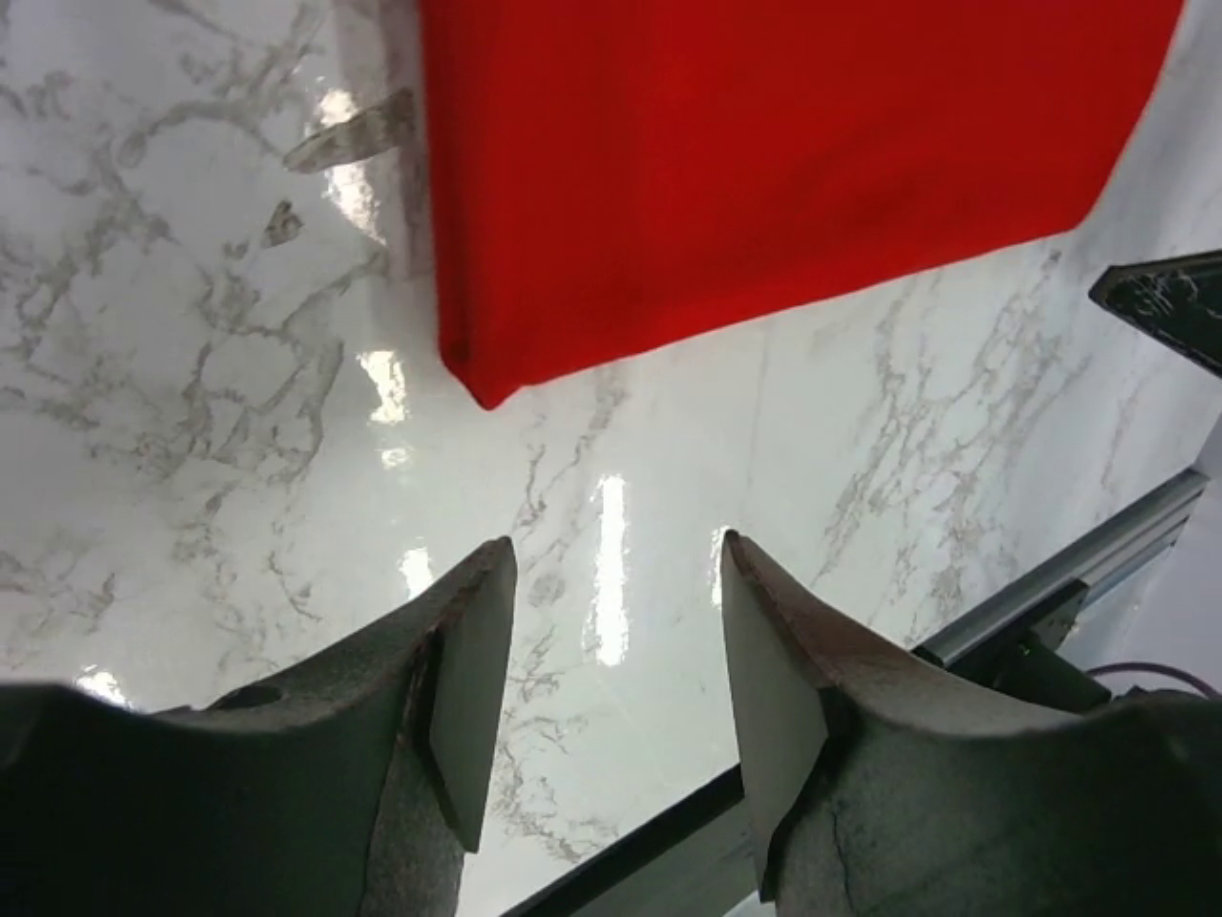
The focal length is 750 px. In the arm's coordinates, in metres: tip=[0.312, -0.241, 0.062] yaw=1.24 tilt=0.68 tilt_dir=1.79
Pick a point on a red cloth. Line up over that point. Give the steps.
Red cloth: at (659, 170)
Spot straight below the gripper: (493, 444)
Offset right in the image ≈ 0.037 m
Offset up in the image ≈ 0.064 m
Image right, in the arm's axes = (cos(yaw), sin(yaw)) = (cos(1.24), sin(1.24)) = (0.325, 0.946)
Image up, in the arm's axes = (-sin(yaw), cos(yaw)) = (-0.946, 0.325)
Move = offset right · image right + offset up · image up = 0.037 · (0.325, 0.946) + 0.064 · (-0.946, 0.325) = (-0.049, 0.056) m
Target = tip + move = (0.312, -0.241) + (-0.049, 0.056) = (0.263, -0.185) m
Distance to move = √((-0.049)² + 0.056²) = 0.074 m
Lined up already (within 0.02 m)? 0.074 ≥ 0.02, so no
